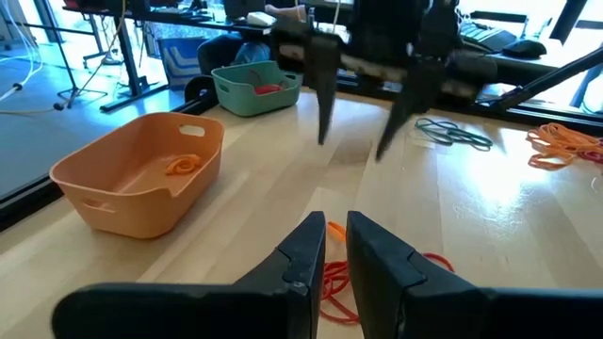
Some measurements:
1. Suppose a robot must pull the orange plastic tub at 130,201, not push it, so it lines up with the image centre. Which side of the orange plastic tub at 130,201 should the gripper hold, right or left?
right
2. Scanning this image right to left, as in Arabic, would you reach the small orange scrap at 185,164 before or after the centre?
after
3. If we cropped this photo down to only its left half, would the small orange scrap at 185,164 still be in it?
yes
